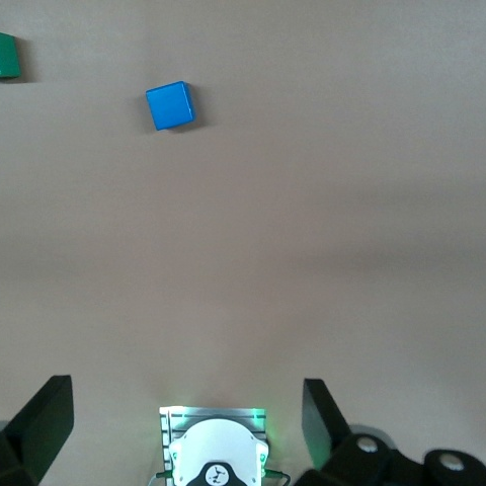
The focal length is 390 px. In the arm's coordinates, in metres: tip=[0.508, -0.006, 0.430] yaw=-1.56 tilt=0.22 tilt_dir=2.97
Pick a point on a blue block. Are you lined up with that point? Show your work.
Blue block: pixel (169, 101)
Spot straight below the gripper: (219, 187)
Gap right in the image ≈ -0.060 m
Gap up in the image ≈ 0.119 m
Image right, in the arm's axes = (cos(yaw), sin(yaw)) = (cos(-1.56), sin(-1.56)) = (0.011, -1.000)
Image up, in the arm's axes = (-sin(yaw), cos(yaw)) = (1.000, 0.011)
Move = gap right · image right + gap up · image up = -0.060 · (0.011, -1.000) + 0.119 · (1.000, 0.011) = (0.118, 0.061) m
Goal = tip + move = (0.508, -0.006) + (0.118, 0.061) = (0.626, 0.055) m
Distance to move = √(0.118² + 0.061²) = 0.133 m
Lined up (within 0.02 m)? 0.133 ≥ 0.02, so no
